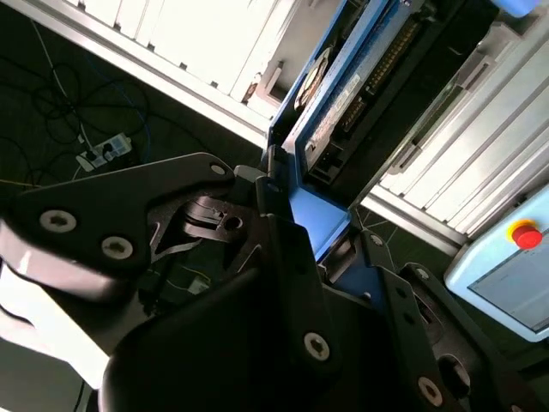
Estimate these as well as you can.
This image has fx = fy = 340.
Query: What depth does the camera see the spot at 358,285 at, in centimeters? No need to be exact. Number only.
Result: 11
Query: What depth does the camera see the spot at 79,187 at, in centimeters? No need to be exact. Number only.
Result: 8
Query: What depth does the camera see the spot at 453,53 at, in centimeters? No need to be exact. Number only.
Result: 11
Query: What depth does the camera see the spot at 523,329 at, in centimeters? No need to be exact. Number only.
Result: 52
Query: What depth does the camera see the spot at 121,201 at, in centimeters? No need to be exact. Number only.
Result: 8
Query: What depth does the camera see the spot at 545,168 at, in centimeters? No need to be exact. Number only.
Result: 43
